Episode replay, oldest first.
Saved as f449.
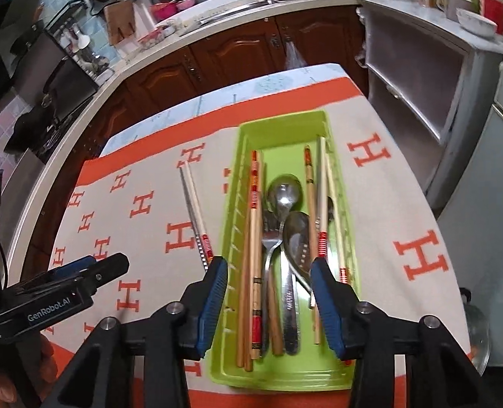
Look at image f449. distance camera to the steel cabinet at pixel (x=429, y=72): 42.5 centimetres
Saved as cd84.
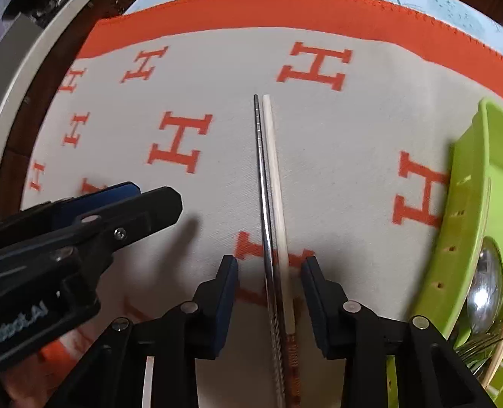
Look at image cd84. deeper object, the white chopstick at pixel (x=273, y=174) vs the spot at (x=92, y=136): The spot at (x=92, y=136)
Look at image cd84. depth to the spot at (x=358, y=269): 11.7 centimetres
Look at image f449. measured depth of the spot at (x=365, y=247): 20.5 centimetres
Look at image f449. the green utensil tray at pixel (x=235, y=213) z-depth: 24.0 centimetres
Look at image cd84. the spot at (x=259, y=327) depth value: 12.6 centimetres
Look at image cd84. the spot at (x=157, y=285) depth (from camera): 14.8 centimetres
